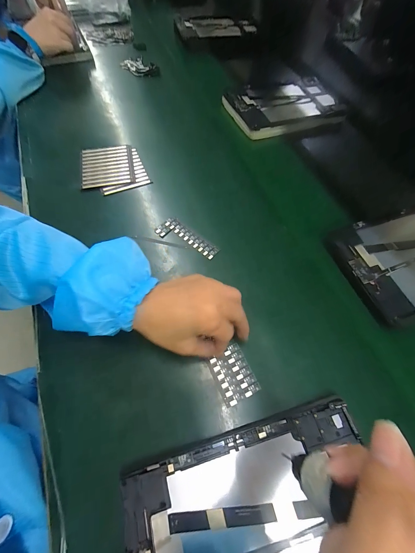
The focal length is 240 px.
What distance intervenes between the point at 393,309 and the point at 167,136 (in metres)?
0.818

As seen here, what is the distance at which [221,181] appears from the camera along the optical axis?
39.36 inches

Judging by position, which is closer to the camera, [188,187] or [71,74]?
[71,74]

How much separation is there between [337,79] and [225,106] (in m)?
0.541

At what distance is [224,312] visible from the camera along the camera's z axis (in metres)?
0.236

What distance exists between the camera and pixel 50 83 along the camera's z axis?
21.70 inches

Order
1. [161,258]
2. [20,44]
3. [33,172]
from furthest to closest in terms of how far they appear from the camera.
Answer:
[33,172], [20,44], [161,258]

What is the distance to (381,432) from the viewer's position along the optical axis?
0.115 m

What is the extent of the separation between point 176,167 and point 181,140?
132 millimetres

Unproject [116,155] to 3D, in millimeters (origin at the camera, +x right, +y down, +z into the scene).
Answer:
(-174, -232, 458)

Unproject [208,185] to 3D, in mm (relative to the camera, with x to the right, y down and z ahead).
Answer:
(5, -390, 1029)

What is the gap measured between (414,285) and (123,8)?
3.518 feet

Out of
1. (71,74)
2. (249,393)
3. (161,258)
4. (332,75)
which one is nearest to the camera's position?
(249,393)

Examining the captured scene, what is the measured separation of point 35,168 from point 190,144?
48.8cm

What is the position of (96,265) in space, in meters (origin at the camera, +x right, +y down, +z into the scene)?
(-0.104, -0.010, 0.223)

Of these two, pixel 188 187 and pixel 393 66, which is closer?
pixel 393 66

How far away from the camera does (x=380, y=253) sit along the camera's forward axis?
0.353 meters

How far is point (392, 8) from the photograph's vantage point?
629mm

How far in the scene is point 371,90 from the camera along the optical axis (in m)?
0.718

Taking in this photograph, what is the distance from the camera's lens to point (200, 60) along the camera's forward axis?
2.331 feet

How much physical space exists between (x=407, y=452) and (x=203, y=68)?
0.968 m

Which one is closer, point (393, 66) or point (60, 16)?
point (60, 16)

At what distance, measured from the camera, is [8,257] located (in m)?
0.236
